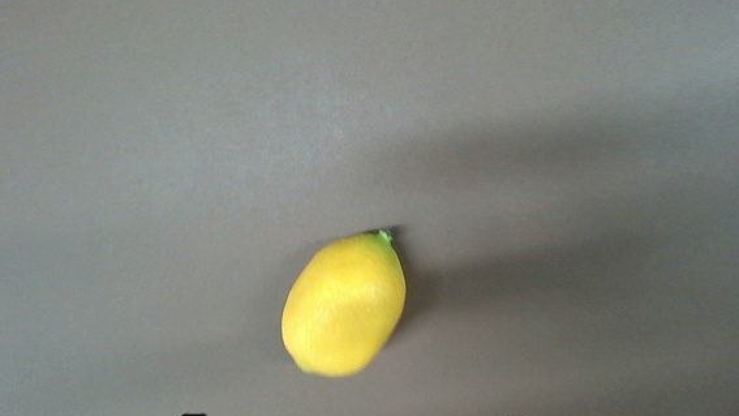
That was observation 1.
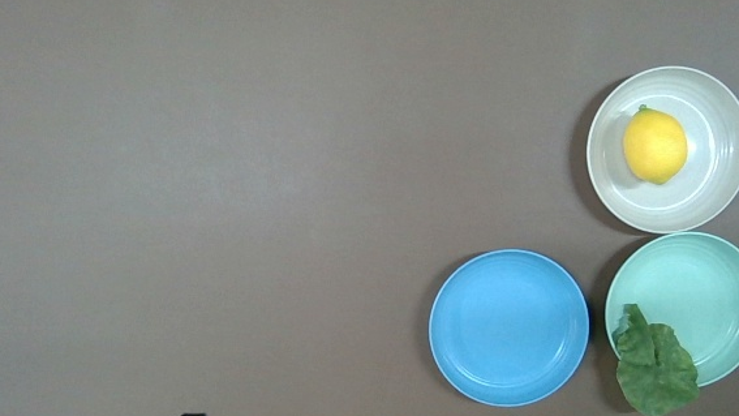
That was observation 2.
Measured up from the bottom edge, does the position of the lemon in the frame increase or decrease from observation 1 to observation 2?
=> increase
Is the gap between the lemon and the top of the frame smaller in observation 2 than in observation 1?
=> yes
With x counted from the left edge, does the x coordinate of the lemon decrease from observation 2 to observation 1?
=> yes
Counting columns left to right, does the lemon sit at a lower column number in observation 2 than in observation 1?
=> no
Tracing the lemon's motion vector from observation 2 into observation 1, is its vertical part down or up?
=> down
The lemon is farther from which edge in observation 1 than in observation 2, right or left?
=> right
